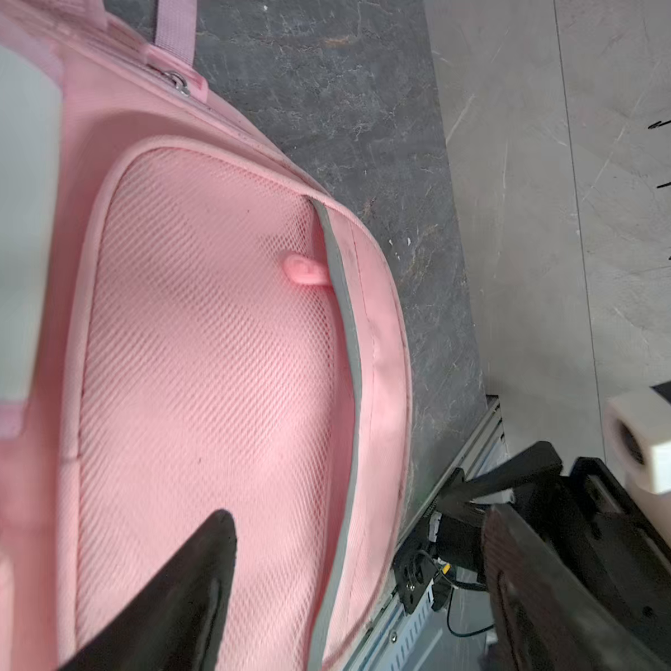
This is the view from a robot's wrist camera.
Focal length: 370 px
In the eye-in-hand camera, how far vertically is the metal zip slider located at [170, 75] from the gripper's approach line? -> 0.106 m up.
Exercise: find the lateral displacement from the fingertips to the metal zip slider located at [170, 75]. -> 0.095 m to the left.
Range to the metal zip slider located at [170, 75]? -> About 0.191 m.
